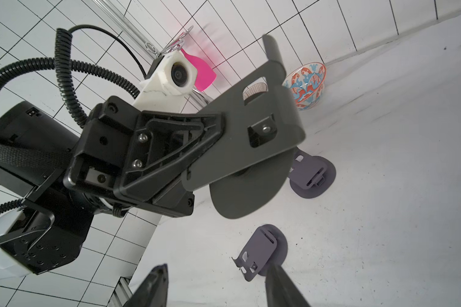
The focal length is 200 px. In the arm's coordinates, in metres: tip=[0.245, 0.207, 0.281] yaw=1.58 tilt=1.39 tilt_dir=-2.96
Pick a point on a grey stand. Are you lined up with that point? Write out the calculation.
Grey stand: pixel (313, 172)
Where the gripper would land, going straight down: below the picture
Gap right in the picture ≈ 0.016 m
Gap up in the picture ≈ 0.230 m
Picture right, in the arm's axes = (cos(yaw), sin(yaw)) = (cos(1.58), sin(1.58)) = (-0.009, 1.000)
Picture up, in the arm's axes = (-sin(yaw), cos(yaw)) = (-1.000, -0.009)
Move = gap right × picture right + gap up × picture up = 0.016 × (-0.009, 1.000) + 0.230 × (-1.000, -0.009) = (-0.230, 0.014) m
Target = tip + move = (0.245, 0.207) + (-0.230, 0.014) = (0.015, 0.221) m
Distance to move = √((-0.230)² + 0.014²) = 0.230 m
Lined up (within 0.02 m)? 0.230 ≥ 0.02, so no
